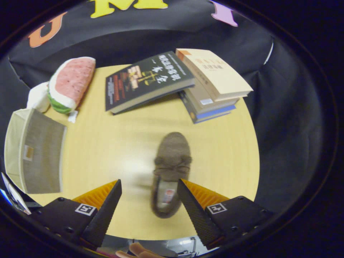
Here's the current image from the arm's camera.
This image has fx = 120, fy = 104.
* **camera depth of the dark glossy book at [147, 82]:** 28.0 centimetres.
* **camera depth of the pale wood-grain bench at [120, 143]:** 28.9 centimetres.
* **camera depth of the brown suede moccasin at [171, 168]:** 21.7 centimetres.
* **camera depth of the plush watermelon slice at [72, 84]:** 23.9 centimetres.
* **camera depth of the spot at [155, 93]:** 28.1 centimetres.
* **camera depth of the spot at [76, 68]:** 24.8 centimetres.
